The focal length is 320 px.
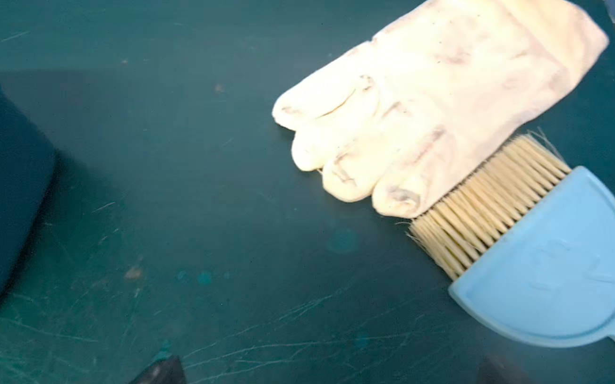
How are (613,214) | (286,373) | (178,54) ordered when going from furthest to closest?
(178,54), (613,214), (286,373)

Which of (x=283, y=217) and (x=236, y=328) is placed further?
(x=283, y=217)

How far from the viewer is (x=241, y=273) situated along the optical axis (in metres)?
0.198

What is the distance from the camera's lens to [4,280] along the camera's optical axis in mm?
199

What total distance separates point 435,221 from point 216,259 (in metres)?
0.141

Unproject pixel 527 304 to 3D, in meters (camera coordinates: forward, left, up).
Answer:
(0.170, -0.124, -0.059)

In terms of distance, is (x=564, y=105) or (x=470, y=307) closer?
(x=470, y=307)

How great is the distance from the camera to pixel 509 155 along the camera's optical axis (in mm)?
215

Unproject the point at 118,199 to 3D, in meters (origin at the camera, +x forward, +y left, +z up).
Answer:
(0.230, 0.132, -0.005)

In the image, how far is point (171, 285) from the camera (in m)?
0.198

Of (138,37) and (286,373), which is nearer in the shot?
(286,373)

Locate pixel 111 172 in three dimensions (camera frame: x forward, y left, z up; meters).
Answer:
(0.243, 0.144, 0.013)

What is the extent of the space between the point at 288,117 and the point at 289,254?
0.322 feet

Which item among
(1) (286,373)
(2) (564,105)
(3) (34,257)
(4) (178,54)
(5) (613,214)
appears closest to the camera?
(1) (286,373)

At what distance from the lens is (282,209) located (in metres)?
0.218

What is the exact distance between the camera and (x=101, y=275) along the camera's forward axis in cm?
20.3

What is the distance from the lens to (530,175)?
208 millimetres

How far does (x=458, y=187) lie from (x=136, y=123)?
9.81 inches

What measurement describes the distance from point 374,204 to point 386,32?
15.4 centimetres

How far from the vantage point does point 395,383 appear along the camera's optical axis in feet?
0.534

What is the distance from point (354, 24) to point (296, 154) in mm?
160

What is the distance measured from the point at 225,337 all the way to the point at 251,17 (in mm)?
279

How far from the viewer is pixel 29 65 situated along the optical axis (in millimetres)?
312
